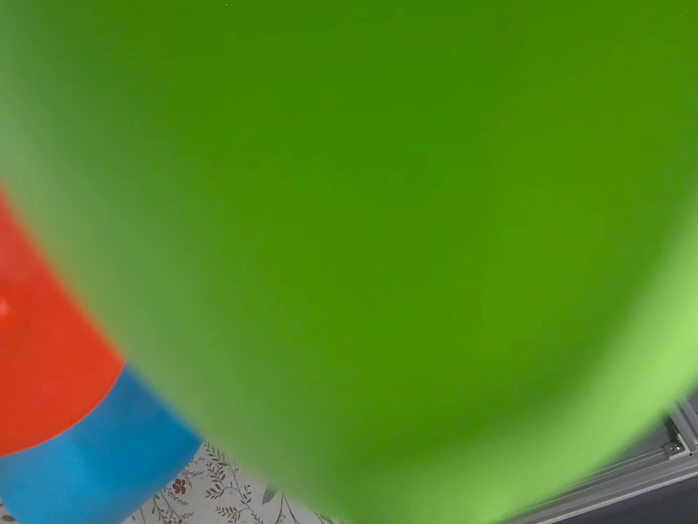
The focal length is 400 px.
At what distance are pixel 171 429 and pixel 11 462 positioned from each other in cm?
8.1

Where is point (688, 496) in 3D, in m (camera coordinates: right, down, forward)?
(0.468, 0.303, 0.466)

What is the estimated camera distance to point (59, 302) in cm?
14.2

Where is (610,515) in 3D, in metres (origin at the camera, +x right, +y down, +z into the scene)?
(0.396, 0.361, 0.529)

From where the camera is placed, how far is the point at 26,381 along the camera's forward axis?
5.05 inches

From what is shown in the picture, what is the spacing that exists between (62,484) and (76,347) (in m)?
0.126

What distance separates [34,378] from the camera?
5.10 inches

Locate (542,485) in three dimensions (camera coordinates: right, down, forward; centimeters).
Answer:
(4.5, 4.9, 8.5)

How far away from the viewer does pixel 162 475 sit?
0.759 feet

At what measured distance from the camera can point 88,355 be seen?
142 millimetres

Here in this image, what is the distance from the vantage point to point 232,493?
0.478 metres

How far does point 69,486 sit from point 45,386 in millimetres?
125

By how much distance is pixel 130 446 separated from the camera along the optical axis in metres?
0.216

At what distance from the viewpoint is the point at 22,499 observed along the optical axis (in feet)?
0.742

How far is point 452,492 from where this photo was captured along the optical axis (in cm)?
6.2
